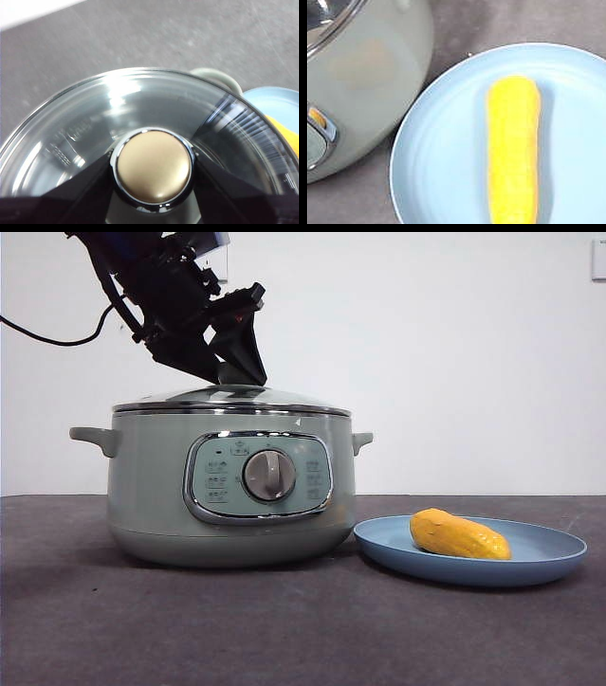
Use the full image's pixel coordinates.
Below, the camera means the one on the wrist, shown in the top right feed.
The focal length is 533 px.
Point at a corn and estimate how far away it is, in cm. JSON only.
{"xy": [516, 159], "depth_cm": 37.0}
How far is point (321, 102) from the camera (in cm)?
36.0
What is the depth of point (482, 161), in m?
0.412
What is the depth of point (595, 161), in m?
0.395
